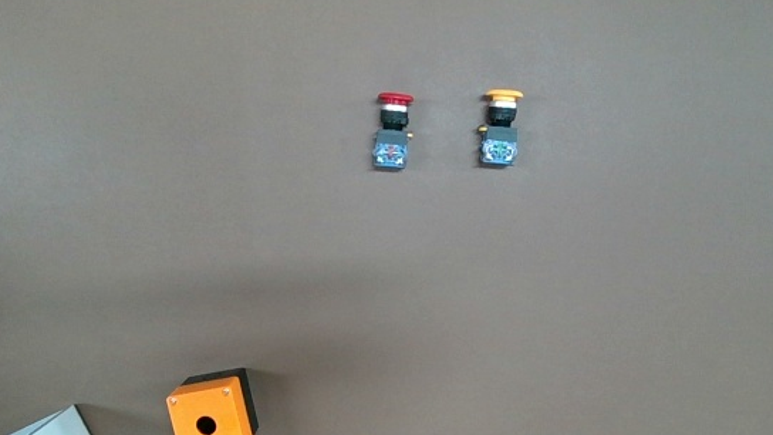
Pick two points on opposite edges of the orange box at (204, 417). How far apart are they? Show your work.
Physical size ~ 8.6 cm
Edges: (173, 425), (253, 407)
Size in pixels = sqrt((253 - 173)**2 + (425 - 407)**2) = 82 px
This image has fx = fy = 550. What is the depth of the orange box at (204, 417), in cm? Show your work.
Distance from the camera = focal length * physical size / size in pixels = 550 * 8.6 / 82 = 57.7 cm
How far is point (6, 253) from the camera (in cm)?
62.7
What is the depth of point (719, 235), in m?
0.611
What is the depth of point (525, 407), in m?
0.643
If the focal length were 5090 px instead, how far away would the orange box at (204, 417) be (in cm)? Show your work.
Distance from the camera = focal length * physical size / size in pixels = 5090 * 8.6 / 82 = 533.8 cm
